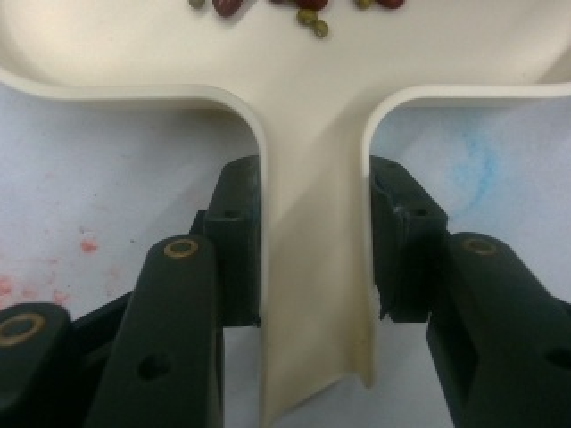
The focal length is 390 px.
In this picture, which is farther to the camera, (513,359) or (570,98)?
(570,98)

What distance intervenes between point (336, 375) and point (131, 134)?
0.086 meters

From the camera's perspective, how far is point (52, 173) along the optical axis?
0.111 meters

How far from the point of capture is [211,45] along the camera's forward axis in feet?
0.332

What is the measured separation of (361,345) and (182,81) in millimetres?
82

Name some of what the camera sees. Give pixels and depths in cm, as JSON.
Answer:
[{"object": "white tabletop", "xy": [45, 179], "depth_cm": 11.1}, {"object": "cream dustpan", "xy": [313, 107], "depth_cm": 10.1}]

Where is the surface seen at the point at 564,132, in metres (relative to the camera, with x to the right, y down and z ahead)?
(0.081, -0.024, 0.111)

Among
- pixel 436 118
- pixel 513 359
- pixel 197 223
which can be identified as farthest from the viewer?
pixel 436 118

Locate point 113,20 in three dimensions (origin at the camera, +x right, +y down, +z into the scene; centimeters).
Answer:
(-4.5, -5.1, 10.1)

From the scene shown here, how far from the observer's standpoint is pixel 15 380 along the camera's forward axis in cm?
4.4

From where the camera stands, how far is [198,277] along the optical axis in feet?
0.207

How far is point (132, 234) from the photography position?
11.1cm

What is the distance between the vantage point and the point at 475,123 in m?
0.110

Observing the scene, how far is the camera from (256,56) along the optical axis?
10.1 cm

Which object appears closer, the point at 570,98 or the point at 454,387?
the point at 454,387

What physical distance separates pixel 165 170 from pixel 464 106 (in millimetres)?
83

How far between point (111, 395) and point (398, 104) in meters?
0.076

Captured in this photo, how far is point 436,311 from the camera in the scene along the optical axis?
0.237 ft
